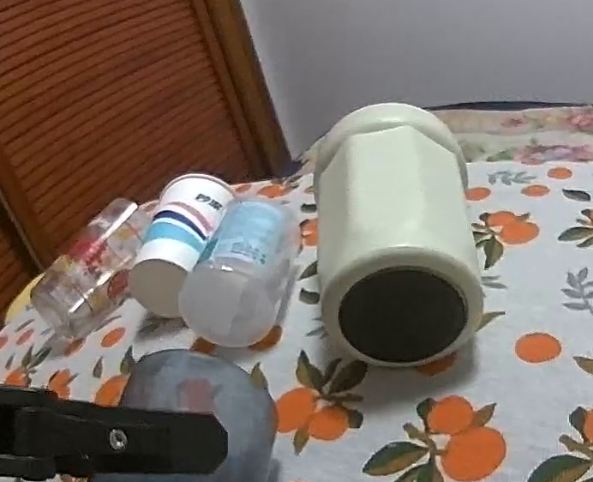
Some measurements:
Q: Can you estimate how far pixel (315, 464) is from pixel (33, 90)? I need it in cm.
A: 99.3 cm
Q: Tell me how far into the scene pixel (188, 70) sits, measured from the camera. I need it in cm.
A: 130.4 cm
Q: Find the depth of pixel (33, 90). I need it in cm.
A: 93.2 cm
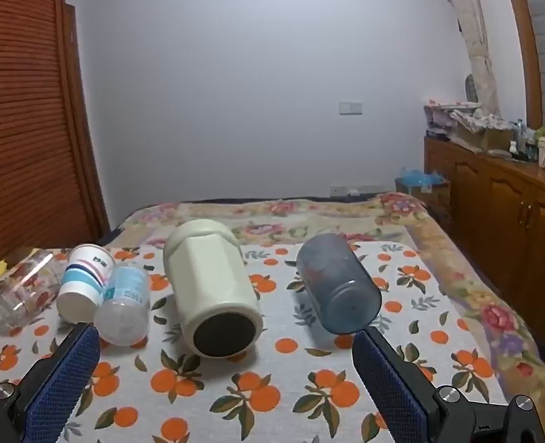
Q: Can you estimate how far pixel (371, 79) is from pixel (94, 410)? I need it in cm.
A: 234.0 cm
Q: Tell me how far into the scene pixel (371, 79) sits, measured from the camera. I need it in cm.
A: 200.6 cm
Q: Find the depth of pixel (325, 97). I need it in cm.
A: 207.1 cm
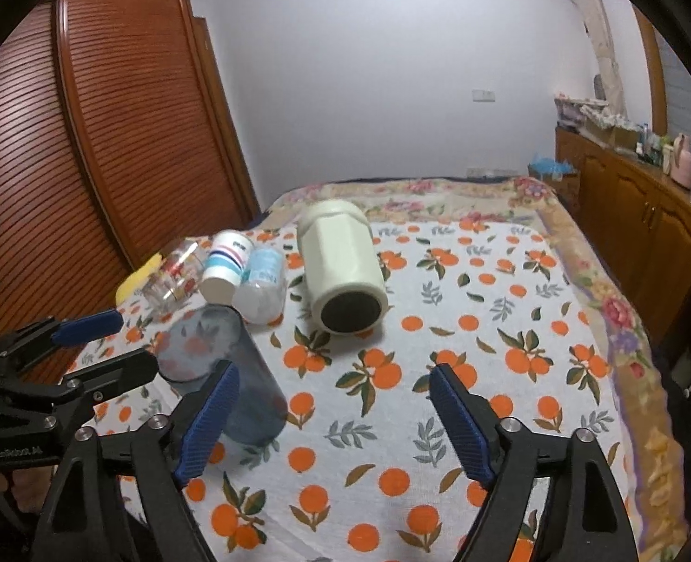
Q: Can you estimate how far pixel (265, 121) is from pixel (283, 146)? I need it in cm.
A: 27.7 cm
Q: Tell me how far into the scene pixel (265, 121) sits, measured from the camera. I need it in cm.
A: 205.4 cm
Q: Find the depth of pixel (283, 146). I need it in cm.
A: 217.8 cm
